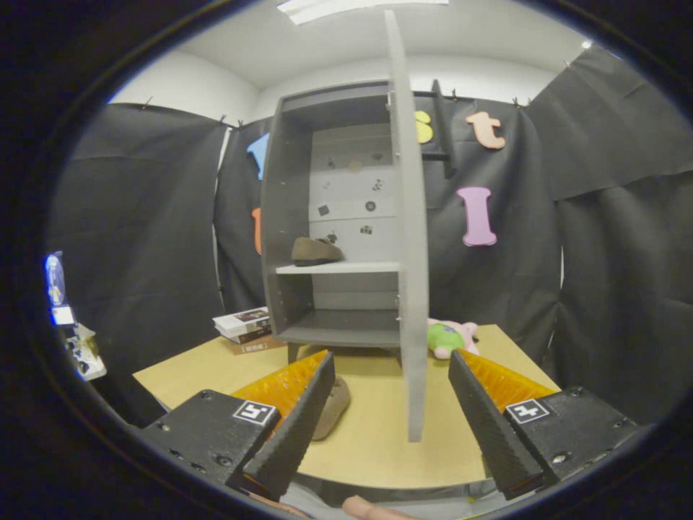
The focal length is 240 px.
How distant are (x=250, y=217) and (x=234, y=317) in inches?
24.38

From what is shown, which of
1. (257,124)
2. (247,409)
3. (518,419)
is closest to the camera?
(518,419)

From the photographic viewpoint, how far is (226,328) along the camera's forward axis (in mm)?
561

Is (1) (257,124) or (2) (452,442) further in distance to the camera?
(1) (257,124)

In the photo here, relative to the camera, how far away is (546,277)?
77.6cm

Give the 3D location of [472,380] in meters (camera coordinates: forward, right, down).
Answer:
(0.095, 0.063, 0.073)

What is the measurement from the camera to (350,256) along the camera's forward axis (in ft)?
1.945

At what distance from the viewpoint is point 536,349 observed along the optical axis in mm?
784

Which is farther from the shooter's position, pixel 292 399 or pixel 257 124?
pixel 257 124

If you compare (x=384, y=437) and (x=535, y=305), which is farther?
(x=535, y=305)

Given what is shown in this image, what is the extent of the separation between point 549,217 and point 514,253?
29.6 cm

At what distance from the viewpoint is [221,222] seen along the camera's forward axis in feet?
3.632

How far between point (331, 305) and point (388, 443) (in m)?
0.456

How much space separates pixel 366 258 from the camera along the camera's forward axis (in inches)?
22.98

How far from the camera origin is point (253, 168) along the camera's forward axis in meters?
1.104

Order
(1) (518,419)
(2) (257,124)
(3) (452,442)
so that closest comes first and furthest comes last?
1. (1) (518,419)
2. (3) (452,442)
3. (2) (257,124)

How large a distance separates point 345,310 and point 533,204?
3.116 ft

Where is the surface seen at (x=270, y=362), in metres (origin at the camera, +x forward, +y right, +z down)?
(0.538, -0.209, 0.297)

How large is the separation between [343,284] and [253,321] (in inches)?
11.33

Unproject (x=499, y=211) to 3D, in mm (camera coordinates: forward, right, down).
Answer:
(808, 617, -242)

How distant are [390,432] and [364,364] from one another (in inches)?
9.65

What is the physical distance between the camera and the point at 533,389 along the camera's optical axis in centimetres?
6.8

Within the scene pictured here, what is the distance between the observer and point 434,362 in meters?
0.449
